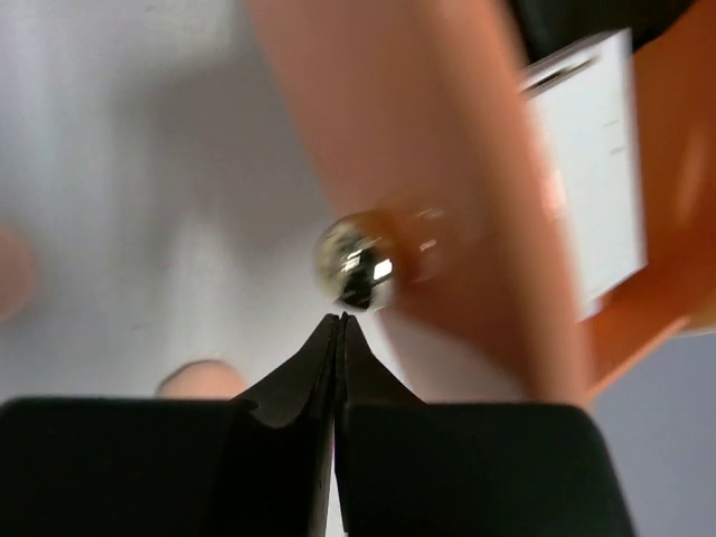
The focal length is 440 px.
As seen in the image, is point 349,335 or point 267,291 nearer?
point 349,335

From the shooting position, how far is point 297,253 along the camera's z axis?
30.5 cm

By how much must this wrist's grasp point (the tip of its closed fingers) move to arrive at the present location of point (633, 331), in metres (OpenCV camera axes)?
(0.118, 0.006, 0.027)

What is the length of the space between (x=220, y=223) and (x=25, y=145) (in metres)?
0.105

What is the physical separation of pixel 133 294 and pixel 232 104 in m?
0.129

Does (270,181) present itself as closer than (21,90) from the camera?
No

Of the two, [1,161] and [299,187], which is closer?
[1,161]

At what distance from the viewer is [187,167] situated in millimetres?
259

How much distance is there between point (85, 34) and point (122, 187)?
0.256 ft

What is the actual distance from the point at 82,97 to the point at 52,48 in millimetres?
24

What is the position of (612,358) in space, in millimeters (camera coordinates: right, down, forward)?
(98, 32, 168)

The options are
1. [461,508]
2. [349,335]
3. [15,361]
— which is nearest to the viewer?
[461,508]

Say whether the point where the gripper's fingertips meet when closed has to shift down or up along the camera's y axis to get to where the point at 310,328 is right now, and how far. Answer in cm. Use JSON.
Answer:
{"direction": "down", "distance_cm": 2.3}

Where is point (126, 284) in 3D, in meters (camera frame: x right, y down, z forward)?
(-0.138, 0.006, 0.259)

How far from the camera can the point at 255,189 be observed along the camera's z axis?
28.1 centimetres

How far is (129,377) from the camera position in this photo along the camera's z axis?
0.893ft

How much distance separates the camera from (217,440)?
0.105 ft

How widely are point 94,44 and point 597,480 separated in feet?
0.924

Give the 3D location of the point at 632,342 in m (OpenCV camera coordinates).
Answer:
(0.109, 0.027, 0.172)

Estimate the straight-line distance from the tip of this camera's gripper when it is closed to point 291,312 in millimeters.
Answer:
170

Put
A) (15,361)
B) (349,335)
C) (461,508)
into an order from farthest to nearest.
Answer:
(15,361), (349,335), (461,508)

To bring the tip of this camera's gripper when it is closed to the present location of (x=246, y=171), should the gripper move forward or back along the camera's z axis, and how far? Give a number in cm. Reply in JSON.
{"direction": "forward", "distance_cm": 12.7}

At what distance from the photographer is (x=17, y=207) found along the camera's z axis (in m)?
0.226

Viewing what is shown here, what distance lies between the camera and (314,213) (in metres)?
0.304

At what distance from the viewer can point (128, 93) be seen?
236 millimetres

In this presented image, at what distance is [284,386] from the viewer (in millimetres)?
84

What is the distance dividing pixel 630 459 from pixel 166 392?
1.430 ft
